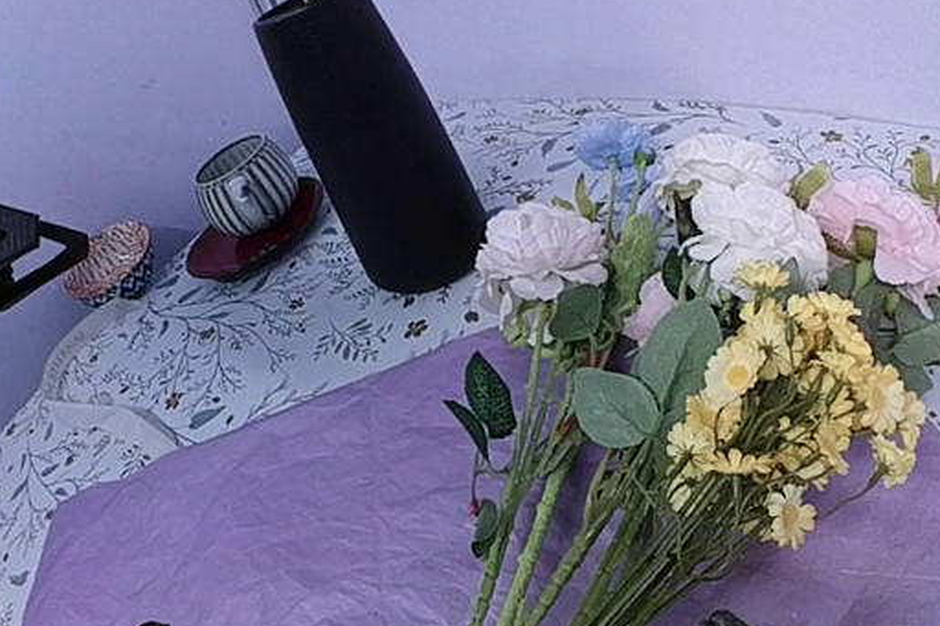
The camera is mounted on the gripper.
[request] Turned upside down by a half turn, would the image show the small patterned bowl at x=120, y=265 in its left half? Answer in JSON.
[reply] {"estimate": "no"}
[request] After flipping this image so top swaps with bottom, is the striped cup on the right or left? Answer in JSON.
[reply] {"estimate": "left"}
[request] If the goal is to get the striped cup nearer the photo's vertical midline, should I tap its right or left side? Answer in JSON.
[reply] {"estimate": "left"}
